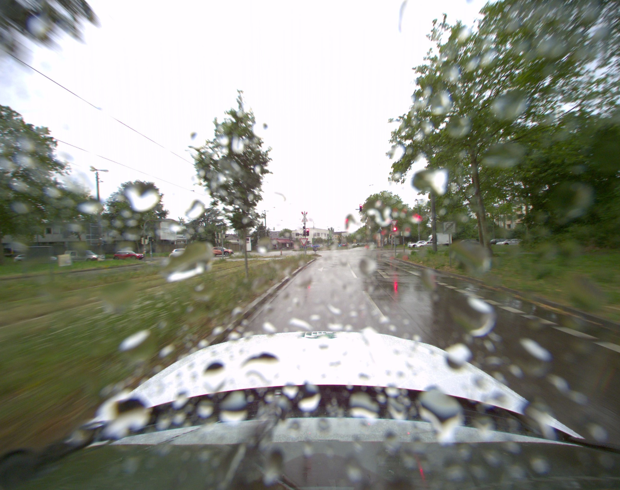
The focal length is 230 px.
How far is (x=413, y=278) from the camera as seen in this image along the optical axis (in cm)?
1007

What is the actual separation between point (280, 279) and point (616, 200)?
19116 mm

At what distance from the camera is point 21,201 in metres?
26.5

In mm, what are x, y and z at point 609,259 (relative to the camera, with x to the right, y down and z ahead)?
(10880, 585, 8559)

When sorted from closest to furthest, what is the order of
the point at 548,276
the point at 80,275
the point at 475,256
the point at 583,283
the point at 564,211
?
1. the point at 583,283
2. the point at 548,276
3. the point at 80,275
4. the point at 475,256
5. the point at 564,211

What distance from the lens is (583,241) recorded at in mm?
14526

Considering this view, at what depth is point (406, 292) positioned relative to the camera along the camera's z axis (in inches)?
288

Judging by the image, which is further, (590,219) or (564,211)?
(564,211)

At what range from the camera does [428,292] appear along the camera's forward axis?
23.8ft

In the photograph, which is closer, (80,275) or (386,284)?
(386,284)

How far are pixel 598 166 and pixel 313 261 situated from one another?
789 inches

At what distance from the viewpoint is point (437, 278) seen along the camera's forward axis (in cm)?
1008

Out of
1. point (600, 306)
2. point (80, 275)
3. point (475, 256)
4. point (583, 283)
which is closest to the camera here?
point (600, 306)

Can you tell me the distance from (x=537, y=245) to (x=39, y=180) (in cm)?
5148

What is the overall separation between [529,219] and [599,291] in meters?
19.4

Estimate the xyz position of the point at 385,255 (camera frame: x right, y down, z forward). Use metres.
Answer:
(8.32, 1.37, 26.97)

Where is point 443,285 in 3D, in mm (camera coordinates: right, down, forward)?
(4681, 1481, 8416)

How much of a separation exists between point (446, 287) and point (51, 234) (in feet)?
277

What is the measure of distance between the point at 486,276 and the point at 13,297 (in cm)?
1687

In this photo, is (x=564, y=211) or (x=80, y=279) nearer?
(x=80, y=279)

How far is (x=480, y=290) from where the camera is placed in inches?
294

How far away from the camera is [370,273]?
12.0m

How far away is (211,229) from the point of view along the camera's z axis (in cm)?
6257
